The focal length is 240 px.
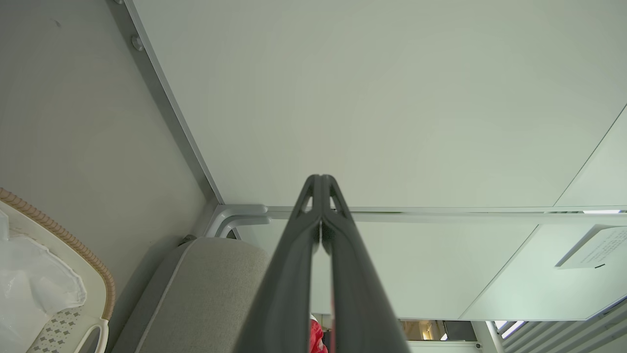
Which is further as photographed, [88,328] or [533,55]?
[533,55]

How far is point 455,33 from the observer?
51.0 centimetres

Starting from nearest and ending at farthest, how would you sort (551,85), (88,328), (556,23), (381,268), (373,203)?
(88,328)
(556,23)
(551,85)
(373,203)
(381,268)

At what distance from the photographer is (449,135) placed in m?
0.65

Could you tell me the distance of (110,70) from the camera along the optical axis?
0.56m

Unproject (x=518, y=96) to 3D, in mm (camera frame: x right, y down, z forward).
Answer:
(508, -197, 573)

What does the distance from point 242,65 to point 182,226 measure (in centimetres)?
55.7

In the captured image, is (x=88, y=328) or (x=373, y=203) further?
(x=373, y=203)

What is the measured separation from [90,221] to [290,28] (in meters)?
0.61

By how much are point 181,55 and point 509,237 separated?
1.24m

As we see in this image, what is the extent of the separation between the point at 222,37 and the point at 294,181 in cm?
43.7

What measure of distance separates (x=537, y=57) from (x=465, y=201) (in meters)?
0.45

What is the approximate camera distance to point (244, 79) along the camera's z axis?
0.60m

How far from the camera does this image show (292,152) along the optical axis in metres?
0.72

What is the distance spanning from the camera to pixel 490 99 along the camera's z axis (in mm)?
583

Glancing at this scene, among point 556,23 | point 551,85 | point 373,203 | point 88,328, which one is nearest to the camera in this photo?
point 88,328

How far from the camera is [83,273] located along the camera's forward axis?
34.5cm

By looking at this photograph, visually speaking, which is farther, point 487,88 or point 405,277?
point 405,277

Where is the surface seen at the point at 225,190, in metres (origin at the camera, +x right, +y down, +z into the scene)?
(-0.304, 0.048, 0.822)

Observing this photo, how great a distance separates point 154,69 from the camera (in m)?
0.59

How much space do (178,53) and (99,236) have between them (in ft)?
1.51

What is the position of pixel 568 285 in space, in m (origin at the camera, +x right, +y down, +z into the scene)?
(1.262, 0.537, 1.070)

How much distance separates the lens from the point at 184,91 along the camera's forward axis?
0.62 metres
